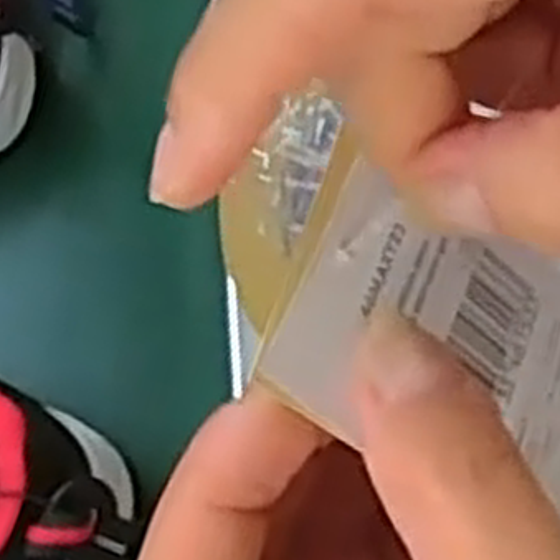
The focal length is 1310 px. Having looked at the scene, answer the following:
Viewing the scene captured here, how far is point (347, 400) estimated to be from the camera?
0.186 meters

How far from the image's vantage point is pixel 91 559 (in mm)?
360

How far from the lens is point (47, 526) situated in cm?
34.7

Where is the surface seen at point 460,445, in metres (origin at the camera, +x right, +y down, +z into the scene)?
(0.023, 0.021, 0.175)

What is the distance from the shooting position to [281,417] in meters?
0.183

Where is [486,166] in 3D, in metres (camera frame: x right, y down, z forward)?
(0.027, -0.015, 0.172)

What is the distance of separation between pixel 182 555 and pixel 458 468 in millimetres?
39

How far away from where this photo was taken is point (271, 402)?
0.599 feet

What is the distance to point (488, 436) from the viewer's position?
0.176 metres

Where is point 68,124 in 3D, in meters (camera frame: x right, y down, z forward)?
(-0.079, -0.058, 0.487)

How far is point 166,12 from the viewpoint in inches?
20.50

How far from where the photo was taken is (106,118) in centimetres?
49.5

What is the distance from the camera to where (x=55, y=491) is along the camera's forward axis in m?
0.352
